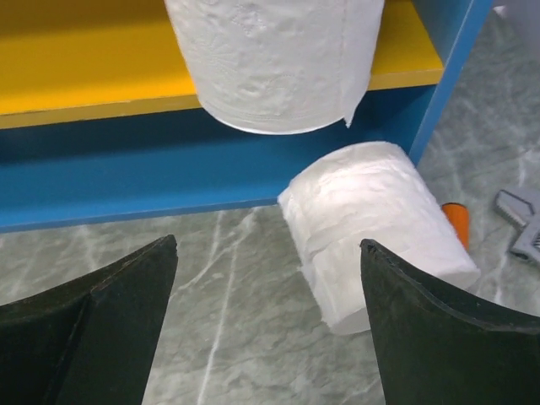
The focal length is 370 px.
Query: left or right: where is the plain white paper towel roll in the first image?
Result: right
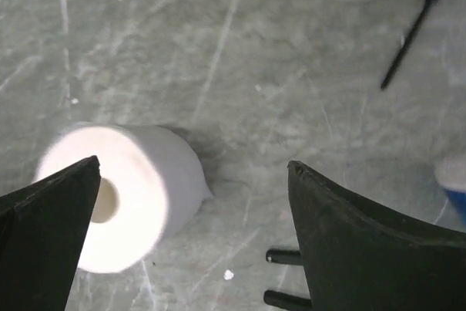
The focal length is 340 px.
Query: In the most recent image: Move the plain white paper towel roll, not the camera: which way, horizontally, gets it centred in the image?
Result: right
